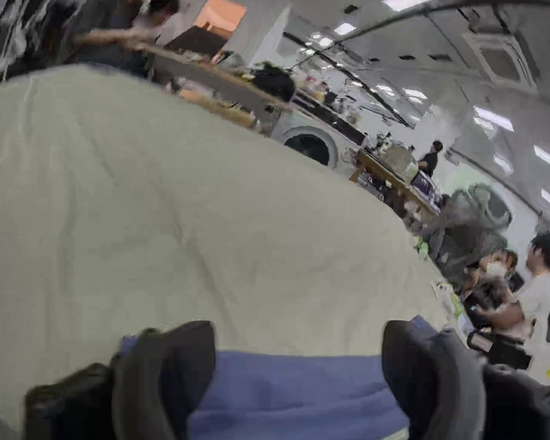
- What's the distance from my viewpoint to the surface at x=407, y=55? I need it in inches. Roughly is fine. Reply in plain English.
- The surface at x=407, y=55 appears at a camera distance of 222 inches.
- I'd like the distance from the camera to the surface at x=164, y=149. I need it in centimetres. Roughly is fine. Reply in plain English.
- In camera coordinates, the surface at x=164, y=149 has a depth of 42 centimetres.
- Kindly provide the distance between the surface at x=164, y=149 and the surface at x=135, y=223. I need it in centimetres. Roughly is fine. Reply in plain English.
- The segment joining the surface at x=164, y=149 and the surface at x=135, y=223 has a length of 23 centimetres.
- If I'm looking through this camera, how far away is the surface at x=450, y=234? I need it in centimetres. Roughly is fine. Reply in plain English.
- The surface at x=450, y=234 has a depth from the camera of 109 centimetres.
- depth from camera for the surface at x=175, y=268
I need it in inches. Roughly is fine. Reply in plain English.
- Seen from the camera, the surface at x=175, y=268 lies at a depth of 9 inches.
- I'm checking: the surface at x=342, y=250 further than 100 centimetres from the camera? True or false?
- False.
